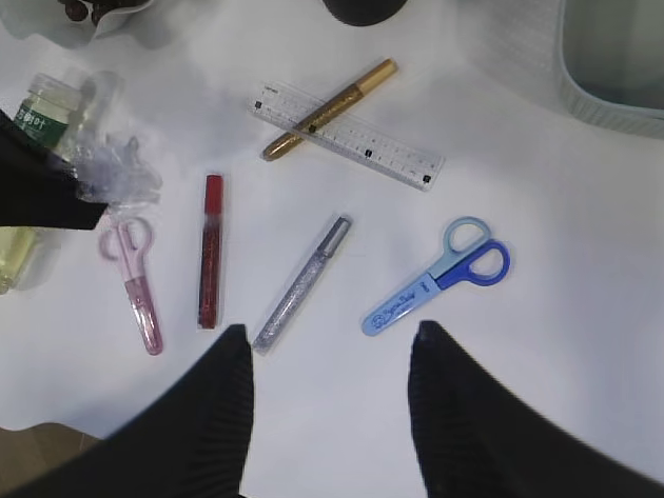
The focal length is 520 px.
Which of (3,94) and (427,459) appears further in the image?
(3,94)

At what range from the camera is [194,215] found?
1.496 ft

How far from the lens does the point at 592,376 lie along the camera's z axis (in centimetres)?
36.3

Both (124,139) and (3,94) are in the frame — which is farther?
(3,94)

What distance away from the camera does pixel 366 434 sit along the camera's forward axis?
407 millimetres

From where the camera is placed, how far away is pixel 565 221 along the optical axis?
0.37 m

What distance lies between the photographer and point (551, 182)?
0.37 metres

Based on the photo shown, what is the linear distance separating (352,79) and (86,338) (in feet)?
1.09

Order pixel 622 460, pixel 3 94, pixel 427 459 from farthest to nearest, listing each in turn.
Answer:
pixel 3 94
pixel 622 460
pixel 427 459

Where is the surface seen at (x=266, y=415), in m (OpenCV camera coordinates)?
(-0.054, 0.136, 0.431)

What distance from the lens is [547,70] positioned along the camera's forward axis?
37.8 centimetres

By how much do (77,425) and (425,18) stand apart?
466mm

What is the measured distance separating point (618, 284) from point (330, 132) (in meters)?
0.24

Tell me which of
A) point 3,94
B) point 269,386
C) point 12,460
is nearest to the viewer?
point 269,386

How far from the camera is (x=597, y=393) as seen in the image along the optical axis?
0.36m

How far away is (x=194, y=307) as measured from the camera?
1.485 feet

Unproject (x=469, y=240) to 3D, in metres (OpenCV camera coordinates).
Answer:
(0.103, -0.006, 0.388)

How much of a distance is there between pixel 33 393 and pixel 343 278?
32.2 cm

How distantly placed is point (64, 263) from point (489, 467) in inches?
19.75

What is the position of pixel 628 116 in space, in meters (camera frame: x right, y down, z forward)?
(0.172, -0.077, 0.299)

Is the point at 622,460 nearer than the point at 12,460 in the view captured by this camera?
Yes

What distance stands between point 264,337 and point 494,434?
35.6 cm

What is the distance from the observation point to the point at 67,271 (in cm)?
49.1
